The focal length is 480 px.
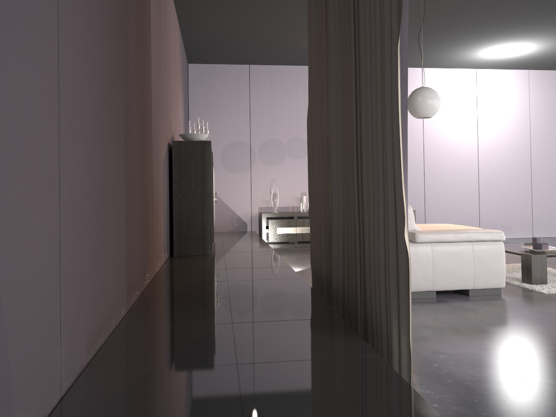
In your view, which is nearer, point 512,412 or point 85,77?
point 85,77

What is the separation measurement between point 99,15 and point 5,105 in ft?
3.22

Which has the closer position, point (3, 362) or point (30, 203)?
point (3, 362)

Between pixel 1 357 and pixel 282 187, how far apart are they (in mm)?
7039

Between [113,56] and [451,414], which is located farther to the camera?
[113,56]

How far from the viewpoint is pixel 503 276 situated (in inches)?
155

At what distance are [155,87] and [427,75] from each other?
6048 mm

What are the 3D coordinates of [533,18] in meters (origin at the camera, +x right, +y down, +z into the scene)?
(3.18, -2.08, 5.99)

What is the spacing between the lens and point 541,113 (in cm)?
861

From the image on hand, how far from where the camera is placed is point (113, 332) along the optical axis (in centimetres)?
201

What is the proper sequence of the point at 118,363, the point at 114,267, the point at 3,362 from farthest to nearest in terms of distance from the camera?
1. the point at 114,267
2. the point at 118,363
3. the point at 3,362

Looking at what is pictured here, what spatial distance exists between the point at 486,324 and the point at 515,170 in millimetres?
6225

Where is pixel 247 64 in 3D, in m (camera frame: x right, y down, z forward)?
(-0.51, -1.99, 7.93)

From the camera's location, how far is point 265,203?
26.1 feet

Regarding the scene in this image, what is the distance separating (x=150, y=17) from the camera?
11.0 ft

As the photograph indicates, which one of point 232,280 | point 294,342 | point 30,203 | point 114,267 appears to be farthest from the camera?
point 232,280

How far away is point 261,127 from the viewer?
7978 mm

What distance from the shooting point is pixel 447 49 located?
7.26m

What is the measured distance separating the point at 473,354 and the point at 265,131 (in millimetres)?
5852

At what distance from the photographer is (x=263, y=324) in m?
2.09

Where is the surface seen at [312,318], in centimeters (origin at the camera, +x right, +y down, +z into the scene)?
(16, 61, 217)

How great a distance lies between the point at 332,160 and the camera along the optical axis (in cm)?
294

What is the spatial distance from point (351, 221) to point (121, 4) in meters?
1.60
